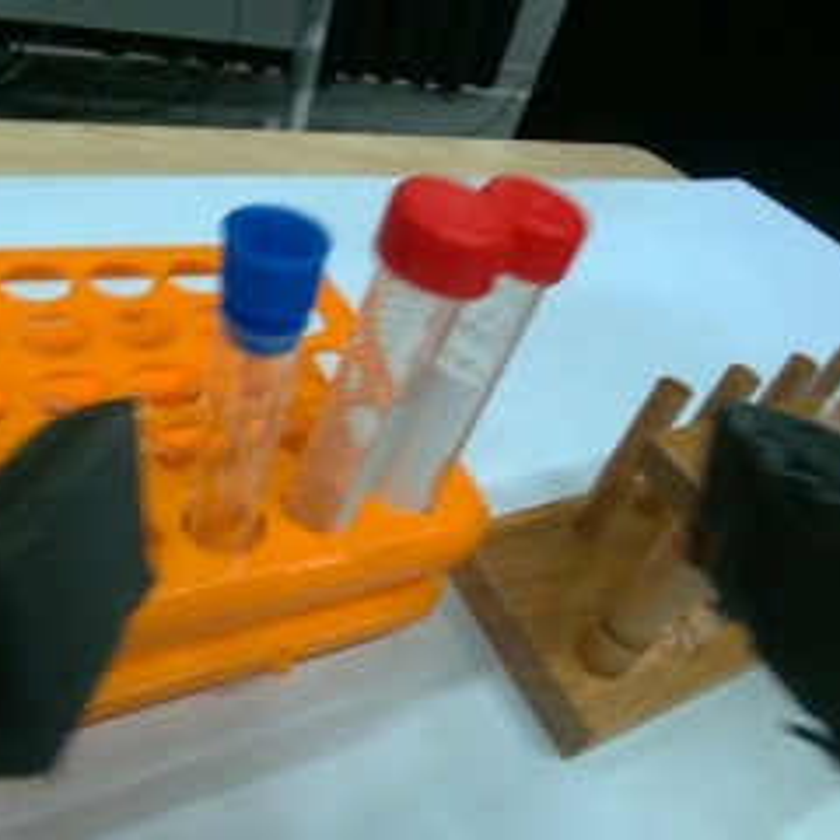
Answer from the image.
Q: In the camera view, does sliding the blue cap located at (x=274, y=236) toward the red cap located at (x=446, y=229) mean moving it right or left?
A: right
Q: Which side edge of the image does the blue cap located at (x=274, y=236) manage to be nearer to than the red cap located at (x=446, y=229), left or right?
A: left
